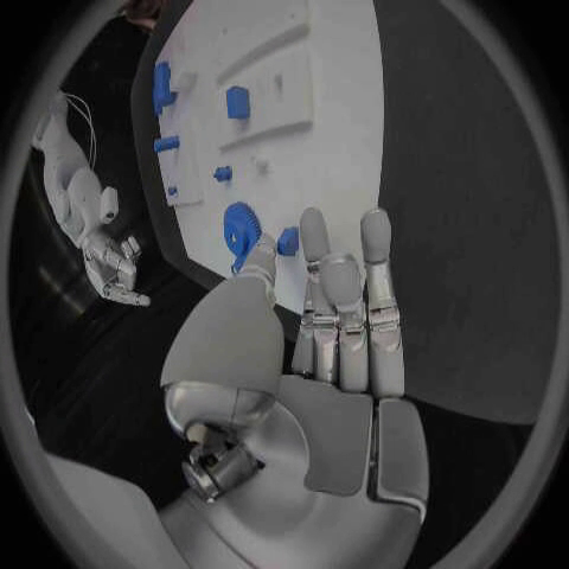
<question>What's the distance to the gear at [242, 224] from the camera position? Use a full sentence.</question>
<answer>Seen from the camera, the gear at [242, 224] lies at a depth of 16.2cm.</answer>
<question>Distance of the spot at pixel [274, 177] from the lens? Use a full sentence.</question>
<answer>The estimated depth of the spot at pixel [274, 177] from the camera is 13.3cm.</answer>
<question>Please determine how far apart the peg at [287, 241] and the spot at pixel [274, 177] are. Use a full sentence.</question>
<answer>The spot at pixel [274, 177] lies at a distance from the peg at [287, 241] of about 4.9cm.</answer>
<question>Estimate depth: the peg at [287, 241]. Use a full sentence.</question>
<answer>The peg at [287, 241] is at a depth of 13.4cm.</answer>
